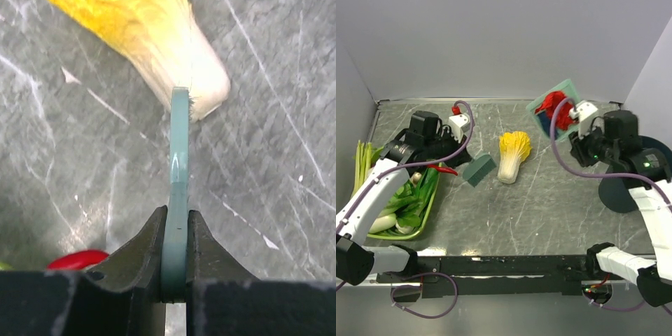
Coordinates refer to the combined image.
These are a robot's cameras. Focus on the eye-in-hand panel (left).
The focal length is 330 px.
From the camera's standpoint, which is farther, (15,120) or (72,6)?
(15,120)

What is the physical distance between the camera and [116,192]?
37.5cm

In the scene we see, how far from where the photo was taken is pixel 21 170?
0.37 m

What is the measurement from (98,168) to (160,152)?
71mm

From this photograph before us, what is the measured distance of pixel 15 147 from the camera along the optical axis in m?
0.37

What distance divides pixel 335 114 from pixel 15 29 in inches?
15.47

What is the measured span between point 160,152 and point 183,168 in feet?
0.70

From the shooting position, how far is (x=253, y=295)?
0.109 ft

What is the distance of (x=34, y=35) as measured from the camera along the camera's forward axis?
388 millimetres

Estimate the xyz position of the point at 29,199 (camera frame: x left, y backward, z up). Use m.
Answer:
(0.149, -0.368, -0.035)

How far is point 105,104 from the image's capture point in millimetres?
385

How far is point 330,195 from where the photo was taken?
390 mm

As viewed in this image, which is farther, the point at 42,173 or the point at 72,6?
the point at 42,173

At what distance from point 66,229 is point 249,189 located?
0.694 ft

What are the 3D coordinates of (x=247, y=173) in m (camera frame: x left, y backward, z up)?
(-0.094, -0.387, -0.007)

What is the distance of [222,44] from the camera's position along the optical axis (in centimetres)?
40.2
